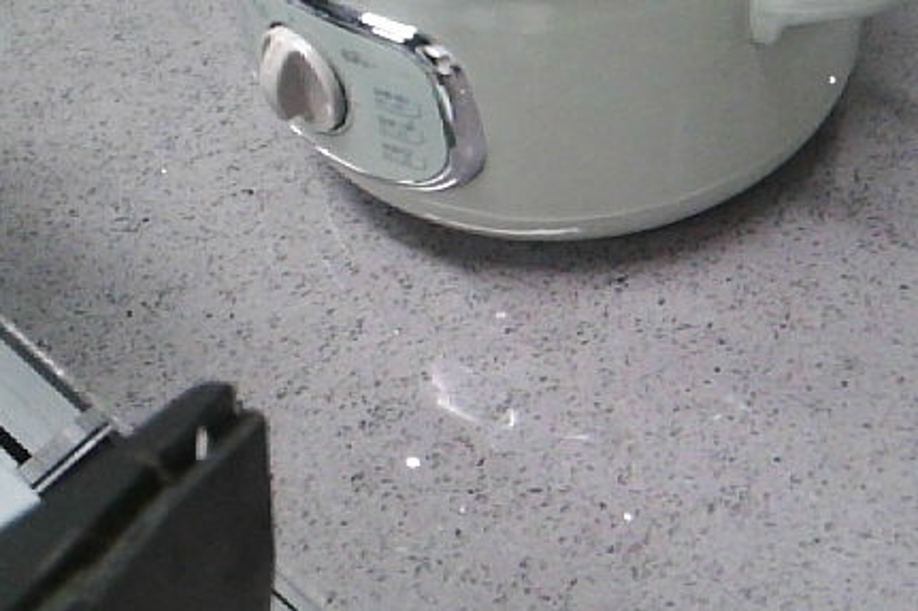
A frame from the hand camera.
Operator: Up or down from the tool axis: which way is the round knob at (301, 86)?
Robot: Down.
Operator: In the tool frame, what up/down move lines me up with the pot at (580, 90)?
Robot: Down by 0.023 meters.
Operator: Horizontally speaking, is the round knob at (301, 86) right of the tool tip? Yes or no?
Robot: No.
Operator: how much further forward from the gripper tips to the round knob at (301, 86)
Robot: About 0.242 meters.
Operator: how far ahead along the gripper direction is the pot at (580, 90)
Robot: About 0.217 meters.
